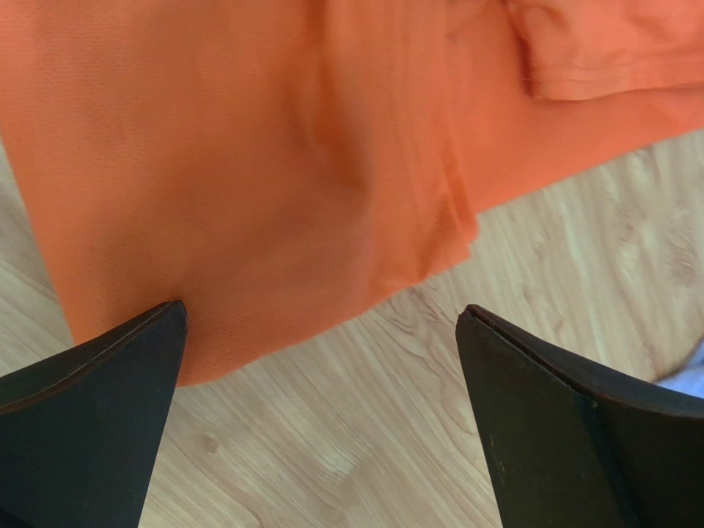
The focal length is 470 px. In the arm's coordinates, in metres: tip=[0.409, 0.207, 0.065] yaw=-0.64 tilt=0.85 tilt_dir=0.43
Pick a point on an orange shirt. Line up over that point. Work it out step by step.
Orange shirt: pixel (267, 145)
Spot straight below the gripper: (276, 294)
Offset right in the picture ≈ -0.002 m
Offset up in the picture ≈ 0.055 m
Picture right, in the arm's axes = (cos(yaw), sin(yaw)) = (cos(-0.64), sin(-0.64)) = (0.802, -0.597)
Picture up, in the arm's axes = (-sin(yaw), cos(yaw)) = (0.597, 0.802)
Move = offset right × picture right + offset up × picture up = -0.002 × (0.802, -0.597) + 0.055 × (0.597, 0.802) = (0.031, 0.045) m
Target = tip + move = (0.409, 0.207) + (0.031, 0.045) = (0.440, 0.252) m
Distance to move = √(0.031² + 0.045²) = 0.055 m
Lined up before moving (within 0.02 m)? 0.055 ≥ 0.02, so no
